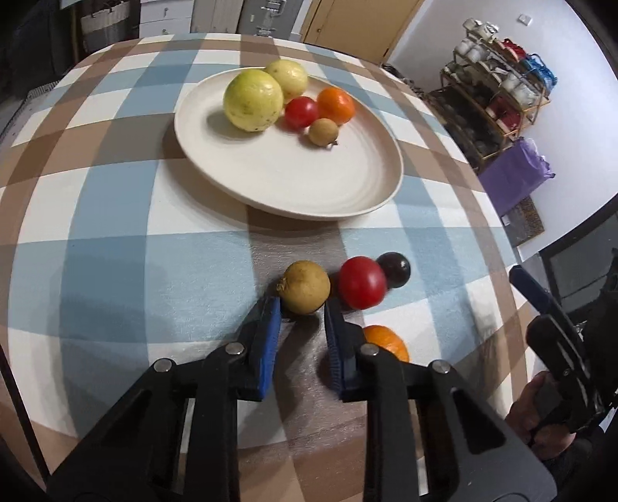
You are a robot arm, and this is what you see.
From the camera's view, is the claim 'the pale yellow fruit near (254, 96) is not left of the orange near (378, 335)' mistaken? Yes.
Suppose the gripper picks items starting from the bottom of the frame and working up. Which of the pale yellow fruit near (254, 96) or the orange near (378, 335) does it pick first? The orange.
